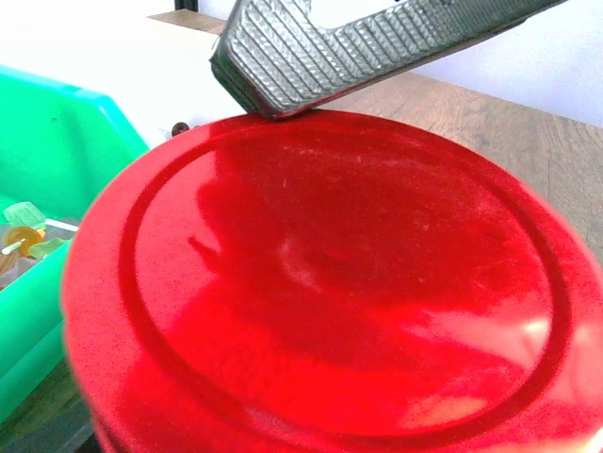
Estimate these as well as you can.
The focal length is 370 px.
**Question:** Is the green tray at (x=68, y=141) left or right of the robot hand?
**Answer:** left

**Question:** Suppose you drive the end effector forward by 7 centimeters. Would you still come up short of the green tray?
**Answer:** yes

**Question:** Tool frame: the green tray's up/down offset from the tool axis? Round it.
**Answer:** up 4 centimeters

